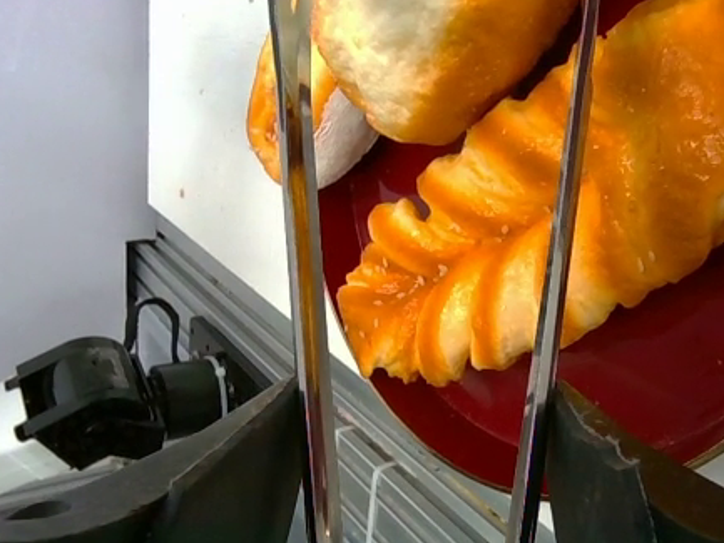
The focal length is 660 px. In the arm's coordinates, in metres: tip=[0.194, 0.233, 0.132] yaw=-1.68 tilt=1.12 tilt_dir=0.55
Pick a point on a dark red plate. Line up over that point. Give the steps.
Dark red plate: pixel (689, 366)
Spot straight below the gripper: (700, 353)
Offset right in the picture ≈ -0.004 m
Offset up in the picture ≈ -0.004 m
Picture right, in the arm's axes = (cos(yaw), sin(yaw)) = (cos(-1.68), sin(-1.68)) = (-0.109, -0.994)
Picture up, in the arm's axes = (-sin(yaw), cos(yaw)) = (0.994, -0.109)
Move = offset right · picture right + offset up · picture up = -0.004 · (-0.109, -0.994) + (-0.004) · (0.994, -0.109) = (-0.004, 0.004) m
Target = tip + move = (0.194, 0.233) + (-0.004, 0.004) = (0.190, 0.237) m
Distance to move = √((-0.004)² + 0.004²) = 0.006 m
Lined up before the move (within 0.02 m)? 0.006 < 0.02, so yes
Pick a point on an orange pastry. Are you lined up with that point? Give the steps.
Orange pastry: pixel (689, 136)
Spot straight below the gripper: (700, 353)
Offset right in the picture ≈ 0.019 m
Offset up in the picture ≈ 0.064 m
Picture right, in the arm's axes = (cos(yaw), sin(yaw)) = (cos(-1.68), sin(-1.68)) = (-0.109, -0.994)
Picture up, in the arm's axes = (-sin(yaw), cos(yaw)) = (0.994, -0.109)
Move = offset right · picture right + offset up · picture up = 0.019 · (-0.109, -0.994) + 0.064 · (0.994, -0.109) = (0.062, -0.026) m
Target = tip + move = (0.194, 0.233) + (0.062, -0.026) = (0.256, 0.207) m
Distance to move = √(0.062² + (-0.026)²) = 0.067 m
Lined up (within 0.02 m)? 0.067 ≥ 0.02, so no
